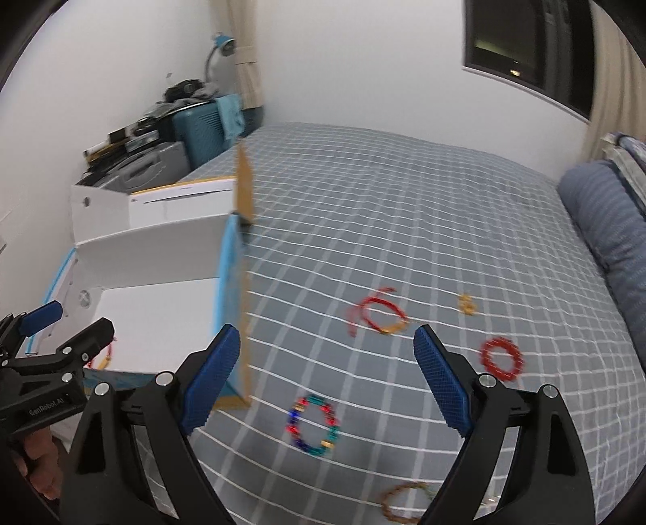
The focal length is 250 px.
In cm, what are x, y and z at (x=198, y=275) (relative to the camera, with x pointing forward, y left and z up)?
(37.8, 22.1, -2.1)

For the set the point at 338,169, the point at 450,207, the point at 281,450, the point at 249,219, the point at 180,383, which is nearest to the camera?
the point at 180,383

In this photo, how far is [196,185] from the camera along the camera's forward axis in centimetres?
50.8

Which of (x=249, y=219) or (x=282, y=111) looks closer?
(x=249, y=219)

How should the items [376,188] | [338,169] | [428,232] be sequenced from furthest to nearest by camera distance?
[338,169] → [376,188] → [428,232]

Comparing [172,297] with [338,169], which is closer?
[172,297]

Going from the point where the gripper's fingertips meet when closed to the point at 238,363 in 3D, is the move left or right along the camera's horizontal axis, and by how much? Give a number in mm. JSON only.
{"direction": "left", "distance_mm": 97}

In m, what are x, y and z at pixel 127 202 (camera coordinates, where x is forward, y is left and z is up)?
(0.463, 0.512, 0.155)

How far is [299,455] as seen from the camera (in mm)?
202

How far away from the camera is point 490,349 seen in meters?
0.29

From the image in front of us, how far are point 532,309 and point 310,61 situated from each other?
124.9 centimetres

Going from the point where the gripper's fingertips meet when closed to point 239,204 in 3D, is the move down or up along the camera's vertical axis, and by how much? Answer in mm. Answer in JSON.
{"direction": "up", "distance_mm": 126}

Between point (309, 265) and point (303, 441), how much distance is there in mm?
278

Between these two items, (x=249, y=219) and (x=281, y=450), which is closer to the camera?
(x=281, y=450)

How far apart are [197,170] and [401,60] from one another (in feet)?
3.14

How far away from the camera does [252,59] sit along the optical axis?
2.830ft

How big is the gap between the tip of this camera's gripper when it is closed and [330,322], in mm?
209

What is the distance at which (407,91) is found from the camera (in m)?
0.85

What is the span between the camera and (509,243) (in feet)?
1.67

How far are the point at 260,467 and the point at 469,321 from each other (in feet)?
1.14

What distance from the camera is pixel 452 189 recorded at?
27.87 inches

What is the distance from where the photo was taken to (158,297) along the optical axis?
1.146ft

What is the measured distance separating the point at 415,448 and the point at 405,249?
14.04 inches

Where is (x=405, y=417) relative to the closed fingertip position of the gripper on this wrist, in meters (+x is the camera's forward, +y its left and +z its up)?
(0.102, -0.084, -0.137)

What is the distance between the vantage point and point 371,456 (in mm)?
201

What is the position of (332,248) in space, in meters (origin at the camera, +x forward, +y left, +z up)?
(0.467, -0.006, 0.028)

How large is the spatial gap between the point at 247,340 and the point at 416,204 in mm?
524
